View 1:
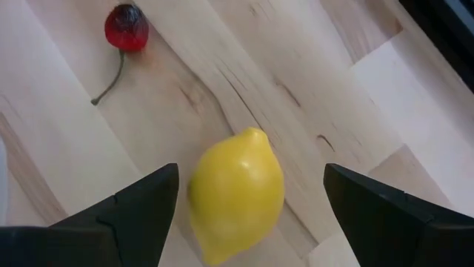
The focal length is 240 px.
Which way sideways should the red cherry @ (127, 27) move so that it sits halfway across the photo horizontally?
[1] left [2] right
[2] right
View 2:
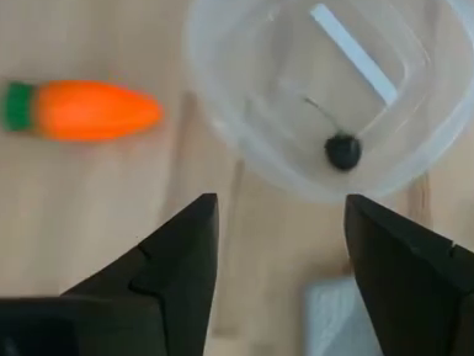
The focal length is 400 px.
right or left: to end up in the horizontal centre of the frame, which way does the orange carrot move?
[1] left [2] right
[2] right
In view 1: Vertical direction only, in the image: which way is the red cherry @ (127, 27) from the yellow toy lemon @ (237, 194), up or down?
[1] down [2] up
[2] up
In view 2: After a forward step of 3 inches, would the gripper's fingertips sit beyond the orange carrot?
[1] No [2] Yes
[1] No
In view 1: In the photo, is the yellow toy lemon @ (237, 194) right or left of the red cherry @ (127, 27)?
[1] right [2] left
[1] right
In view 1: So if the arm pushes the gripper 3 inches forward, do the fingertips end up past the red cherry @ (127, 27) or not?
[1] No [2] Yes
[2] Yes
